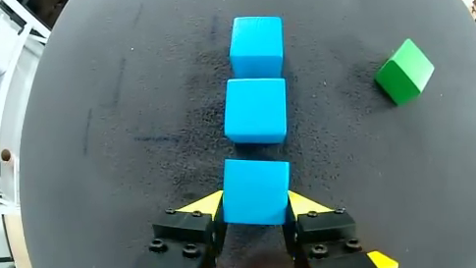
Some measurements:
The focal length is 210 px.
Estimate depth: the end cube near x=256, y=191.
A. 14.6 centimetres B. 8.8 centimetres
B
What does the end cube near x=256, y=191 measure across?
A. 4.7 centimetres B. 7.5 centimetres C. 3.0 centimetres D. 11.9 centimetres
C
